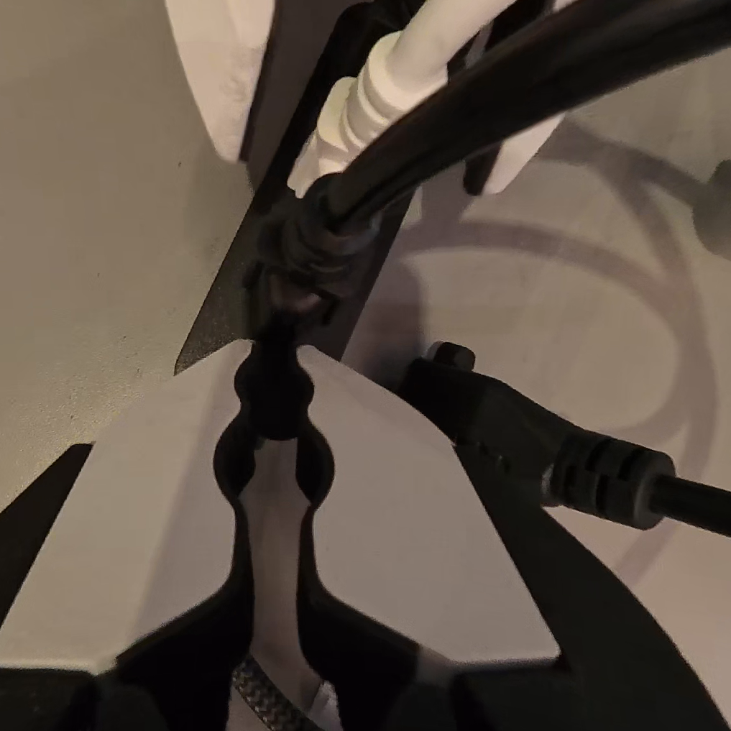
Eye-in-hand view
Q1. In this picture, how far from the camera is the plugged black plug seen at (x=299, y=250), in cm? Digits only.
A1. 10.3

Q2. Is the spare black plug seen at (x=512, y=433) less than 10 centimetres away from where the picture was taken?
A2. no

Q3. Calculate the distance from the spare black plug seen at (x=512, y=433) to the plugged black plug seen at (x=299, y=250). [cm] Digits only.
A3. 6.9

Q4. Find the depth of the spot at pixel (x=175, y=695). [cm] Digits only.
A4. 6.8

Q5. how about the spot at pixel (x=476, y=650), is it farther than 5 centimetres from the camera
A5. yes

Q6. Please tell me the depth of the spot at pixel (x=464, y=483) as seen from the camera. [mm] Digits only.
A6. 91

